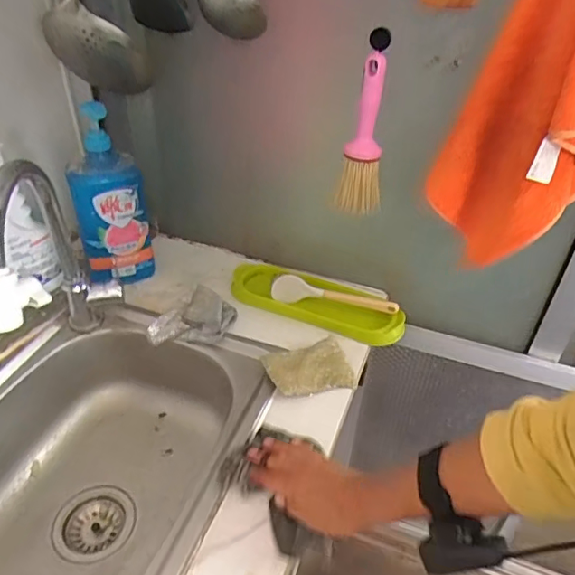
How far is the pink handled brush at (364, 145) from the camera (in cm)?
71.3
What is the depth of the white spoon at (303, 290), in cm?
82.9
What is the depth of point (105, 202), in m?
0.78
